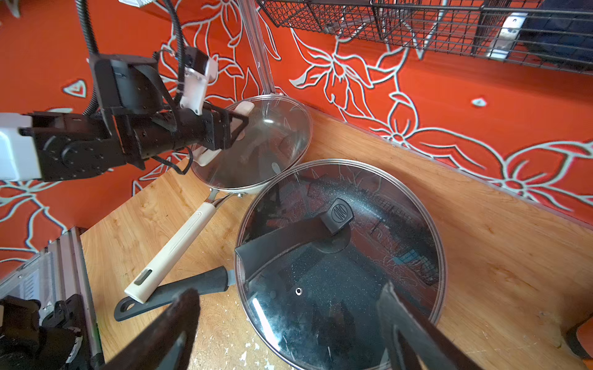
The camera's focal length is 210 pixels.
The separation between the fingertips and the lid at [309, 298] measures 7.9 in.
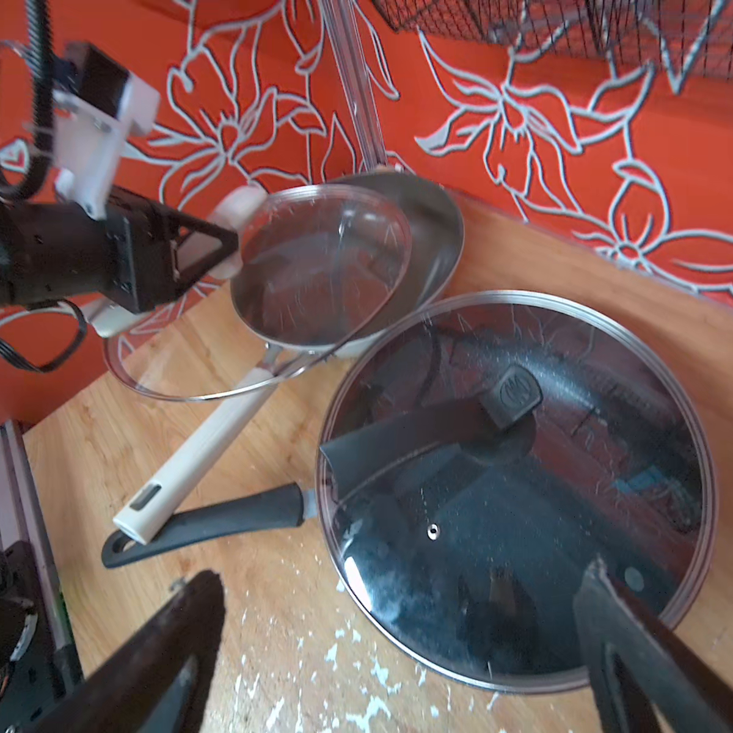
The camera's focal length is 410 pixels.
The separation between the fingertips and the lid at [470, 532] measures 8.8 in.
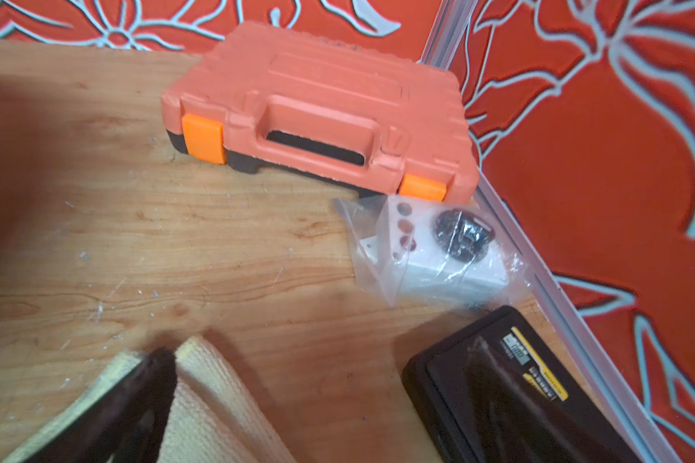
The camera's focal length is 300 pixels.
The separation between the fingertips and the cloth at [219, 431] measures 3.6 in.
